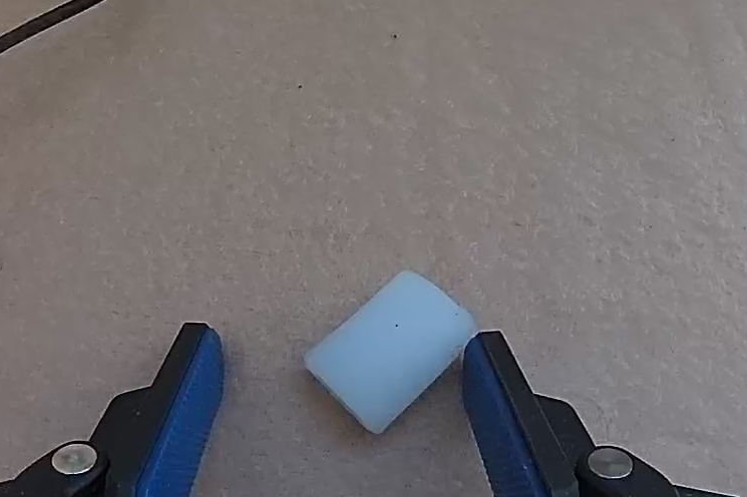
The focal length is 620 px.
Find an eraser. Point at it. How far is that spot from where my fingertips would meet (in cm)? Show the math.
Where the fingertips would meet: pixel (342, 339), depth ≈ 13.1 cm
Eraser: pixel (390, 350), depth ≈ 11.7 cm
Ahead = object depth - fingertip depth = 11.7 - 13.1 = -1.4 cm
Right of the fingertips ≈ 0.9 cm
Down from the fingertips ≈ -0.1 cm
Straight-line distance = √(ahead² + right² + down²) = √((-1.4)² + 0.9² + (-0.1)²) = 1.7 cm
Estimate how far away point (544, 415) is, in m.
0.090
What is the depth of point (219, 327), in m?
0.128
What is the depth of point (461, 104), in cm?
15.9
